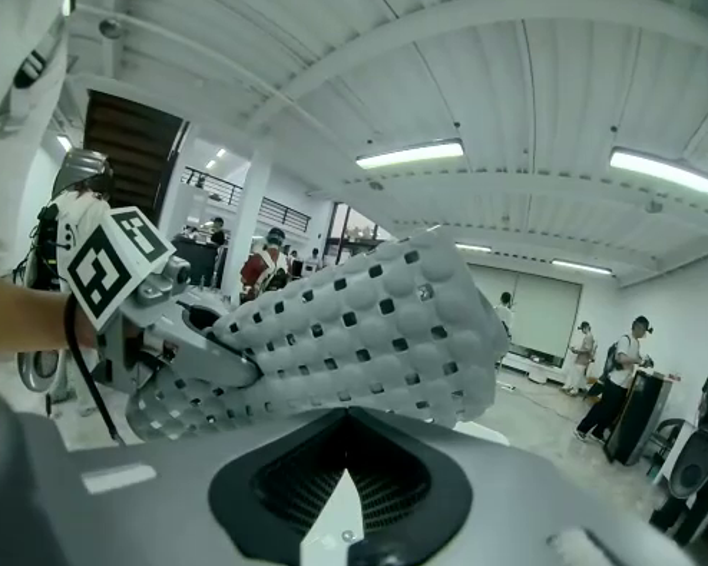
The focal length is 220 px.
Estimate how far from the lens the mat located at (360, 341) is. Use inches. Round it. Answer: approx. 6 inches
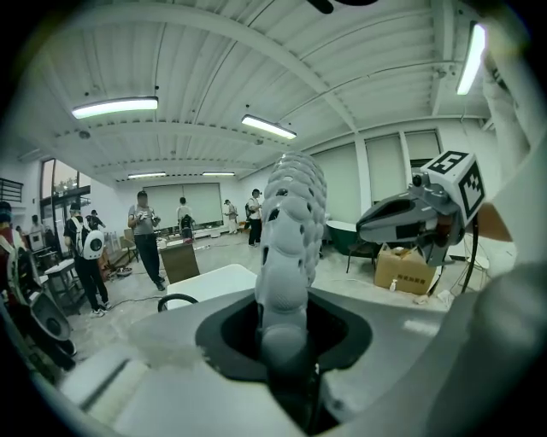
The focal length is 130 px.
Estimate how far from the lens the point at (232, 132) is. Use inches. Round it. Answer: approx. 89 inches
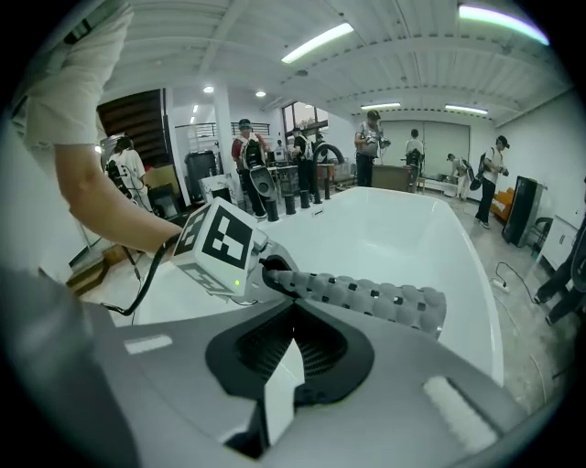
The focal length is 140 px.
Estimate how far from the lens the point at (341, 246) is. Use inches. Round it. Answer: approx. 36 inches
